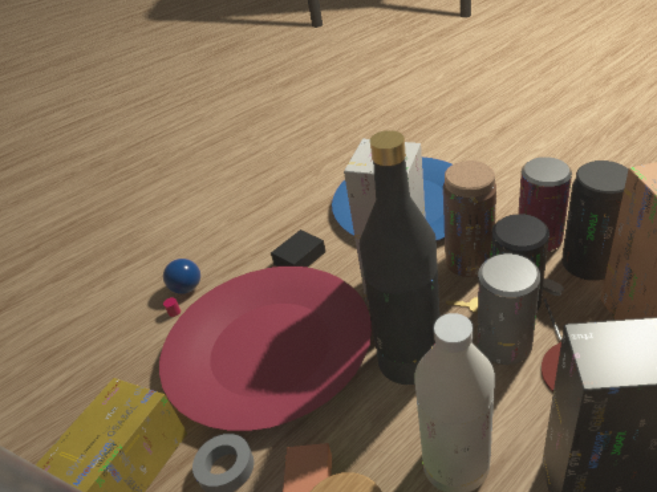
* **closest between the block seen at (304, 474) and point (363, 313):** The block seen at (304, 474).
* **point (398, 308) observed depth:** 59.0 centimetres.
* **sensor-to-bottle seen at (398, 265) distance:** 55.2 centimetres.
